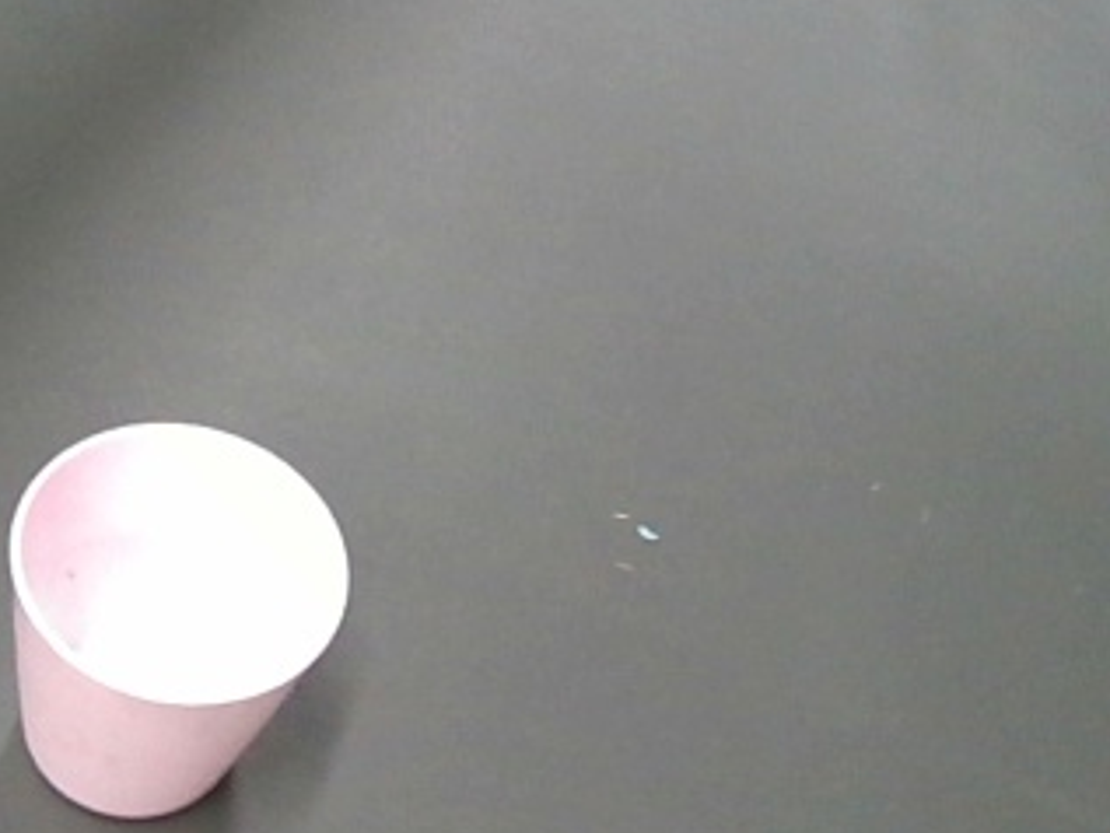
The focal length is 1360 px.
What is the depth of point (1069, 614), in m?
0.510
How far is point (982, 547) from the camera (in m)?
0.520
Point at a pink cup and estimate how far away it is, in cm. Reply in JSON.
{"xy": [180, 610], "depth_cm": 36.4}
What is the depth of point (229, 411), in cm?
45.0
